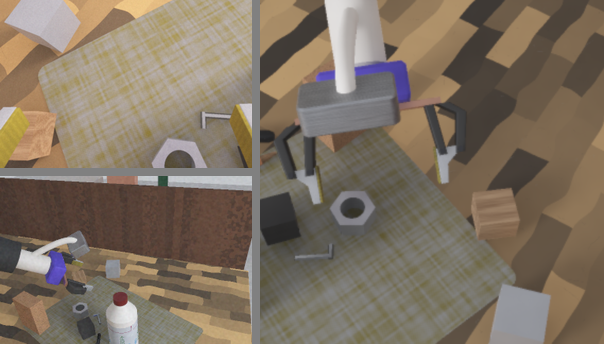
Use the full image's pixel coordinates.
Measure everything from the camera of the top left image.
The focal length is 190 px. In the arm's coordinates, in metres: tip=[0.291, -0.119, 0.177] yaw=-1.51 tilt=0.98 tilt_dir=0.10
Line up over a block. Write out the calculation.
Block: pixel (36, 136)
Going straight down, the gripper lands at: (145, 120)
Error right in the picture ≈ -0.089 m
Error up in the picture ≈ -0.013 m
Picture right, in the arm's axes = (cos(yaw), sin(yaw)) = (cos(-1.51), sin(-1.51)) = (0.061, -0.998)
Picture up, in the arm's axes = (-sin(yaw), cos(yaw)) = (0.998, 0.061)
Move = error right × picture right + error up × picture up = -0.089 × (0.061, -0.998) + (-0.013) × (0.998, 0.061) = (-0.018, 0.088) m
New position = tip + move = (0.291, -0.119) + (-0.018, 0.088) = (0.273, -0.031) m
Distance to move = √((-0.018)² + 0.088²) = 0.090 m
Lined up already (within 0.02 m)? 0.090 ≥ 0.02, so no
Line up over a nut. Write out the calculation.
Nut: pixel (179, 145)
Going straight down, the gripper lands at: (145, 120)
Error right in the picture ≈ 0.029 m
Error up in the picture ≈ -0.021 m
Picture right, in the arm's axes = (cos(yaw), sin(yaw)) = (cos(-1.51), sin(-1.51)) = (0.061, -0.998)
Picture up, in the arm's axes = (-sin(yaw), cos(yaw)) = (0.998, 0.061)
Move = error right × picture right + error up × picture up = 0.029 × (0.061, -0.998) + (-0.021) × (0.998, 0.061) = (-0.019, -0.030) m
New position = tip + move = (0.291, -0.119) + (-0.019, -0.030) = (0.272, -0.149) m
Distance to move = √((-0.019)² + (-0.030)²) = 0.036 m
Lined up already (within 0.02 m)? 0.036 ≥ 0.02, so no
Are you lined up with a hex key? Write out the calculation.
Hex key: pixel (212, 116)
Going straight down, the gripper lands at: (145, 120)
Error right in the picture ≈ 0.062 m
Error up in the picture ≈ 0.002 m
Picture right, in the arm's axes = (cos(yaw), sin(yaw)) = (cos(-1.51), sin(-1.51)) = (0.061, -0.998)
Picture up, in the arm's axes = (-sin(yaw), cos(yaw)) = (0.998, 0.061)
Move = error right × picture right + error up × picture up = 0.062 × (0.061, -0.998) + 0.002 × (0.998, 0.061) = (0.006, -0.062) m
New position = tip + move = (0.291, -0.119) + (0.006, -0.062) = (0.297, -0.181) m
Distance to move = √(0.006² + (-0.062)²) = 0.062 m
Lined up (within 0.02 m)? 0.062 ≥ 0.02, so no
